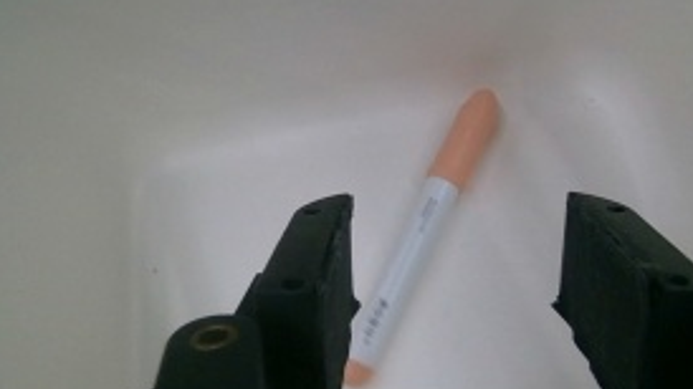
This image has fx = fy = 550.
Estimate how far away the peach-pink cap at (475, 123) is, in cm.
24.6
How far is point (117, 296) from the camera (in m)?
0.229
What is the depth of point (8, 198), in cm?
18.7
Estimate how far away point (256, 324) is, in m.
0.072
